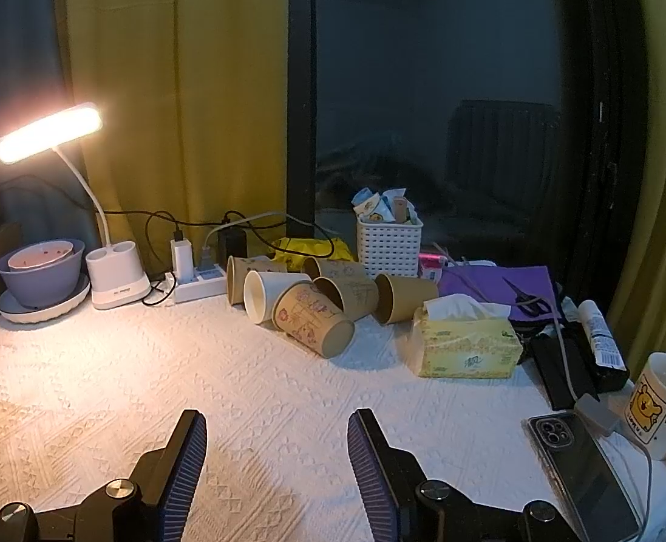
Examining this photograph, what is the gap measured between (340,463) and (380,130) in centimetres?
65.9

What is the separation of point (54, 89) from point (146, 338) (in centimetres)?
42.6

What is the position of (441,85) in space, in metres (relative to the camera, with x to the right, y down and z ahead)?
(0.263, -0.436, 0.776)

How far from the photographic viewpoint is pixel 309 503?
250 millimetres

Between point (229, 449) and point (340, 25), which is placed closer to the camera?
point (229, 449)

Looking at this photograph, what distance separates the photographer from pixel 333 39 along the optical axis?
64.1 cm

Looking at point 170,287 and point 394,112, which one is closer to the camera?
point 170,287

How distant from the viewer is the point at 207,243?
59.8cm

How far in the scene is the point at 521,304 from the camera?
20.31 inches

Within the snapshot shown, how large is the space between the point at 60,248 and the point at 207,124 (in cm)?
33.2

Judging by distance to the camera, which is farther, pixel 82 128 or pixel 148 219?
pixel 148 219

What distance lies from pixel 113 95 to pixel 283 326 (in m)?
0.44

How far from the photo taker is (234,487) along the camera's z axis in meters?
0.26

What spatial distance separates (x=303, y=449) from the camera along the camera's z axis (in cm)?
30.3

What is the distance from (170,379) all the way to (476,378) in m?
0.35

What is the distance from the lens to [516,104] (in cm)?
87.5

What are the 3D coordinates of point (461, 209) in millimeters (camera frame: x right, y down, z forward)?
(332, -164, 921)

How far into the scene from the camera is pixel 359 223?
578 mm

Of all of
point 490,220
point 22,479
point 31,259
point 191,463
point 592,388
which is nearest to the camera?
point 191,463

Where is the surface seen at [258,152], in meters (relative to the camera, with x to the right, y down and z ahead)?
(-0.112, -0.191, 0.567)

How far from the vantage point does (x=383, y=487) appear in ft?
0.25

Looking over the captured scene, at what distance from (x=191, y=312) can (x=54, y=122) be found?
1.104 feet

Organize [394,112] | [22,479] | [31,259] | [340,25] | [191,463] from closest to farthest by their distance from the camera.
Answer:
[191,463] < [22,479] < [31,259] < [340,25] < [394,112]
